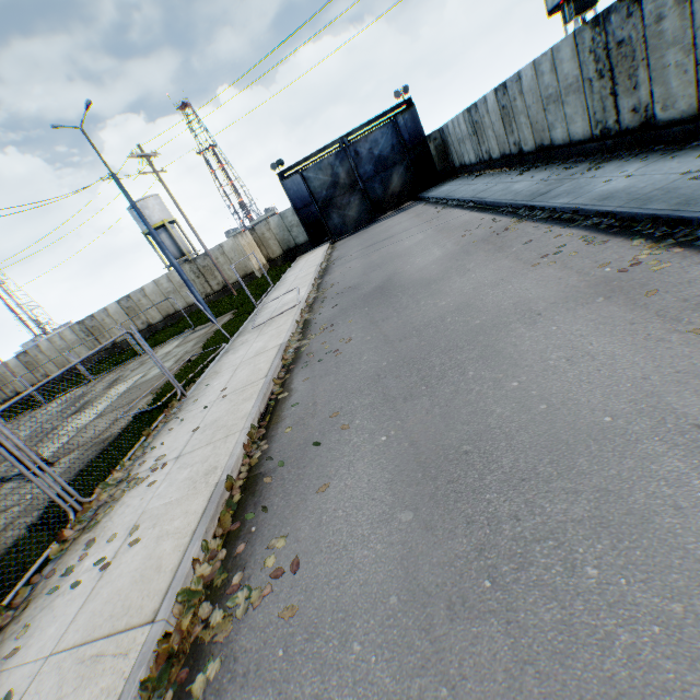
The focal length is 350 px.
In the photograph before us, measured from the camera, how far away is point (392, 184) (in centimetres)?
2698

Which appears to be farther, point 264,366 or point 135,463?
point 264,366

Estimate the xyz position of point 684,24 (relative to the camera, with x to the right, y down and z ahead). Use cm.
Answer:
(675, -658, 707)

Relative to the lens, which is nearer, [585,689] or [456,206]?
[585,689]

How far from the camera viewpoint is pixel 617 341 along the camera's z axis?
3.97 m

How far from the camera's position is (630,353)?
12.2 feet

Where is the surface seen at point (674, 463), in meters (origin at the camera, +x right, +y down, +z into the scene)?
(2.42, 0.85, 2.62)

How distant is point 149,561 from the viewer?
413cm

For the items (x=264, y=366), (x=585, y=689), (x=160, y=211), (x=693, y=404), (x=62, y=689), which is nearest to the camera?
(x=585, y=689)

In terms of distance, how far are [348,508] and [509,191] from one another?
12856 millimetres

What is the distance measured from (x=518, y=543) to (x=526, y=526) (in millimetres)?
149

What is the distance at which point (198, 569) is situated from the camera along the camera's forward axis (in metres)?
3.84

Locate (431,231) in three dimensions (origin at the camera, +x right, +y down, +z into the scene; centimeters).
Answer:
(325, -473, 1396)

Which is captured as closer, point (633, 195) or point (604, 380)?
point (604, 380)

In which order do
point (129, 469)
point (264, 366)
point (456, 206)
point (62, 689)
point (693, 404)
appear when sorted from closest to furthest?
1. point (693, 404)
2. point (62, 689)
3. point (129, 469)
4. point (264, 366)
5. point (456, 206)

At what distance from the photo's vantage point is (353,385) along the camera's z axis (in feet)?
19.5

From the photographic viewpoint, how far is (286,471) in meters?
4.75

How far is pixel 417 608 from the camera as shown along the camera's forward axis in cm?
258

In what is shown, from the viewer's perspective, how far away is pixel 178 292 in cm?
2720

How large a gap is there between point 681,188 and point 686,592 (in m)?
7.09

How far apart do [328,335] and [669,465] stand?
22.9ft

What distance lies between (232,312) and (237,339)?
715 centimetres

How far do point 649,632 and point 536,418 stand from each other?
73.3 inches
